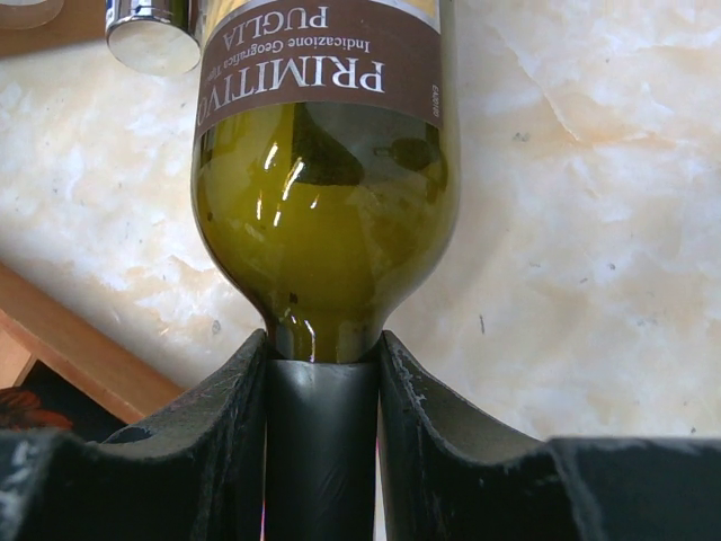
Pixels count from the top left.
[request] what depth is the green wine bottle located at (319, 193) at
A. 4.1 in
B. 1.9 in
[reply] A. 4.1 in
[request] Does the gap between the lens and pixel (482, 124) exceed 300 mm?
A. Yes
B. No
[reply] B. No
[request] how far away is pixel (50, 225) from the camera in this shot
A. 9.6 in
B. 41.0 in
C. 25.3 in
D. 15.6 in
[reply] A. 9.6 in
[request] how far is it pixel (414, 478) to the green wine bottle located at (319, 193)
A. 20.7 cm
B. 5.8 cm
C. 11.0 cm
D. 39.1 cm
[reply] B. 5.8 cm
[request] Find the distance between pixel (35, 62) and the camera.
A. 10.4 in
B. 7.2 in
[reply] A. 10.4 in
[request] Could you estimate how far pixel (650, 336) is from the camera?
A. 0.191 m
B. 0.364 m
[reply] A. 0.191 m
